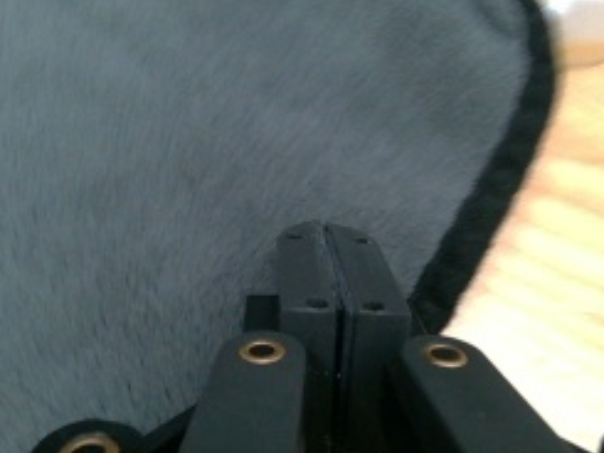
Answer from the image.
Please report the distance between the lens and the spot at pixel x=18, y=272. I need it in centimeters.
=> 10.5 centimeters
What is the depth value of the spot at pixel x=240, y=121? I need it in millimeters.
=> 138 millimeters
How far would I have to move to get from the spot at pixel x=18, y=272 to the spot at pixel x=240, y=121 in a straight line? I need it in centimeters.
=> 6.4 centimeters
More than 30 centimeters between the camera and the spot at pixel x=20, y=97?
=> No
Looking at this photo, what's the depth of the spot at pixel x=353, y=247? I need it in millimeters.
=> 96 millimeters
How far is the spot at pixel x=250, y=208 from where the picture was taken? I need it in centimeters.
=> 11.9 centimeters
